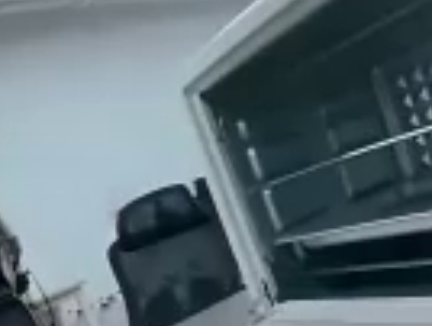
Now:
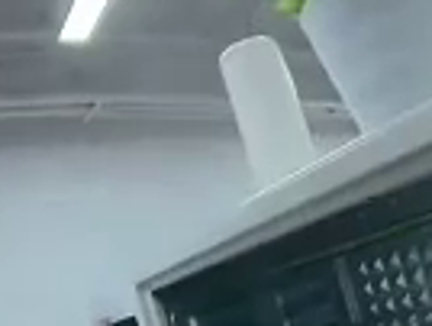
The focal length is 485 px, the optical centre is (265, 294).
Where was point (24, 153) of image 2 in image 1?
[24, 48]
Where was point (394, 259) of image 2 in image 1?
out of view
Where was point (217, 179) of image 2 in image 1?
hidden
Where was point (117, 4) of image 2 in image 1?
out of view
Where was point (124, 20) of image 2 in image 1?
out of view
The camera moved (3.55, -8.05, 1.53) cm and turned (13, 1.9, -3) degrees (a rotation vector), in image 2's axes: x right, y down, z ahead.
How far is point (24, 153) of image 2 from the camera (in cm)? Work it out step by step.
Same point in image 1: (24, 48)
Lens distortion: too large to triangulate
Depth ~ 355.0 cm
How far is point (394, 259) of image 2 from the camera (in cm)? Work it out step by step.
Same point in image 1: out of view, so can't triangulate
Depth ~ 50.4 cm
